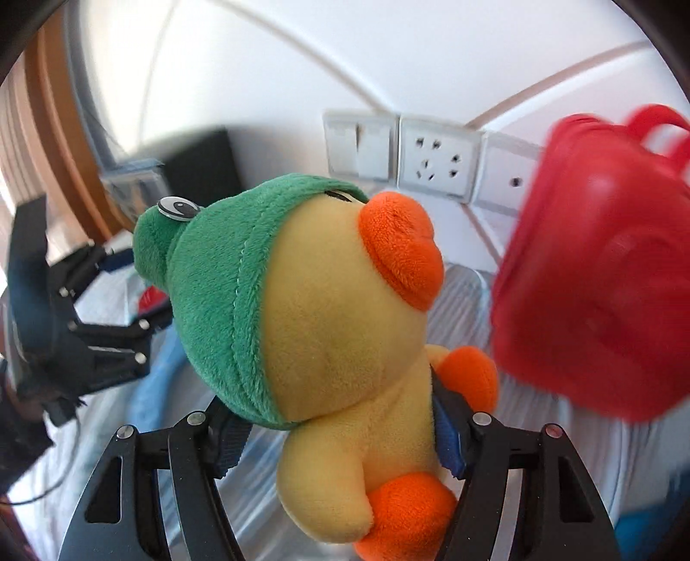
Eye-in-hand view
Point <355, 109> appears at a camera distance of 0.218 meters.
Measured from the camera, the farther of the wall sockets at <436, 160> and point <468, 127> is the wall sockets at <436, 160>.
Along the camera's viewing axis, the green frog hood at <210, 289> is 0.067 meters out.
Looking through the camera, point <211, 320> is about 0.066 meters away.
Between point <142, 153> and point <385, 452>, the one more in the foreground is point <385, 452>.
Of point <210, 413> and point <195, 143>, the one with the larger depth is point <195, 143>.
